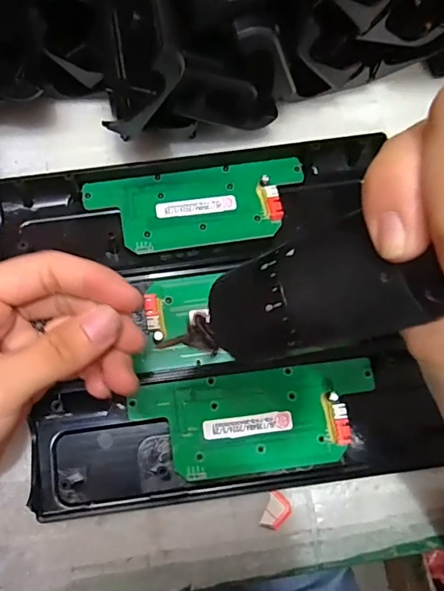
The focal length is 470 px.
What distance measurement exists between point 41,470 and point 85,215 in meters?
0.151

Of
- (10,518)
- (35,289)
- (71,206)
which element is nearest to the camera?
(35,289)

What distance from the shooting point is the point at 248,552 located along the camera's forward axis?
0.827 ft

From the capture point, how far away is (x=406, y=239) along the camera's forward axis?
0.353 feet

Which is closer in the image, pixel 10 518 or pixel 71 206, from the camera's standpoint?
pixel 10 518

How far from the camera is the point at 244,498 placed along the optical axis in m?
0.258

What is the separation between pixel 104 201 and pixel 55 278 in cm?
10.9

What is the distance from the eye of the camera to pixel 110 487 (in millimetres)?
247

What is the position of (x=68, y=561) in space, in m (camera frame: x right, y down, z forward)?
(-0.083, 0.144, 0.237)

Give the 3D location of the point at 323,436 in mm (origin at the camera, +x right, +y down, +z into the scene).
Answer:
(54, 78, 259)

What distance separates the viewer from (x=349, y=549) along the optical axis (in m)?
0.261

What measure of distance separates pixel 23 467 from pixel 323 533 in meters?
0.170

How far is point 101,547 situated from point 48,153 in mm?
246

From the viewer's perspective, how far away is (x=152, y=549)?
0.246 m

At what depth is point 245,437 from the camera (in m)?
0.255

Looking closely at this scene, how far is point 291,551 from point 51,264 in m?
0.201

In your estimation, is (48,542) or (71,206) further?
(71,206)

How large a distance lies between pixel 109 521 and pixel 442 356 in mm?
197

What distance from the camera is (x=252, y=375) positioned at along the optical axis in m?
0.264

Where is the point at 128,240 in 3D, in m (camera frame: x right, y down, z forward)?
(-0.057, -0.032, 0.279)

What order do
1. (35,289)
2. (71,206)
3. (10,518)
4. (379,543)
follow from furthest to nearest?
(71,206), (379,543), (10,518), (35,289)

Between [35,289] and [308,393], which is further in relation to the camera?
[308,393]

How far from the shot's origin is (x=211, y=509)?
254mm
